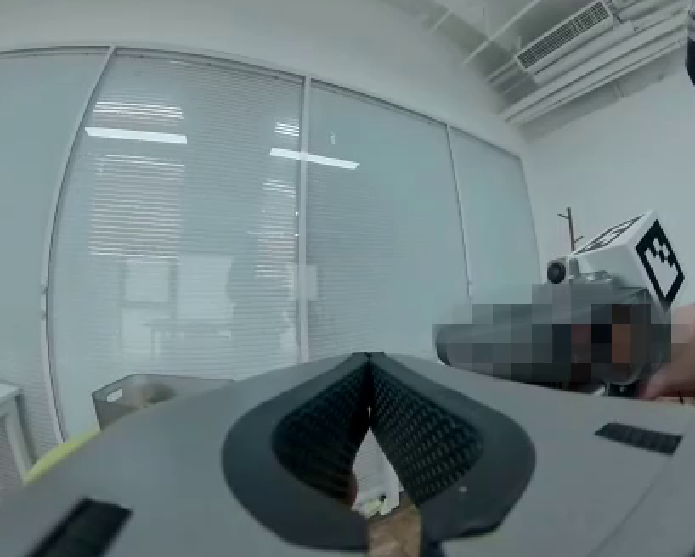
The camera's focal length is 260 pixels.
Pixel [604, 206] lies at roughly 151.7 centimeters from the camera.
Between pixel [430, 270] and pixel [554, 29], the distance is 218.1 centimeters.
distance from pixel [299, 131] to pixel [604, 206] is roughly 246.6 centimeters
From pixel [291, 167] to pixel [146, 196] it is 65.1 centimeters.
